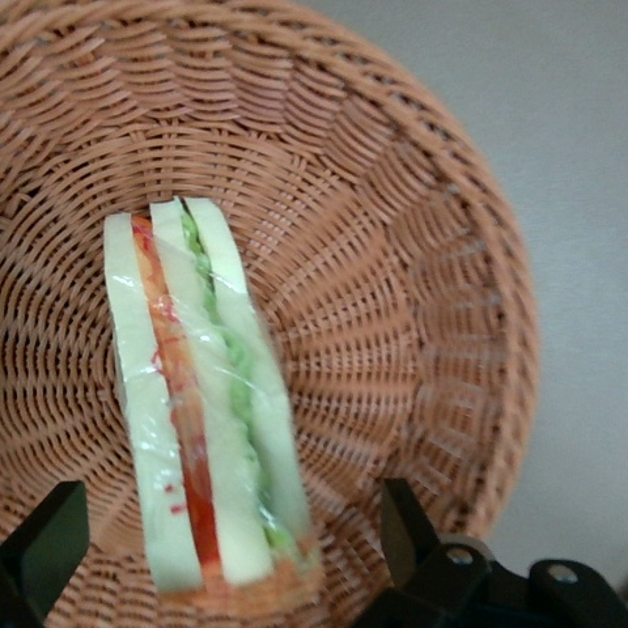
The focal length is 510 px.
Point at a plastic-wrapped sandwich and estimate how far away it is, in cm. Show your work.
Position in the image: (203, 389)
Edges: (123, 410), (283, 383)
Span in the image = √((283 - 123)² + (410 - 383)²) = 162 px
Real span ≈ 5.0 cm
Depth = focal length · real span / span in the image = 510 · 5.0 / 162 = 15.7 cm
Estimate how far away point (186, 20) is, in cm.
17.4
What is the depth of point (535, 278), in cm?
25.1
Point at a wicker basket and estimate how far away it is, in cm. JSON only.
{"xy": [37, 118], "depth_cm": 20.0}
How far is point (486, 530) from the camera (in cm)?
21.6
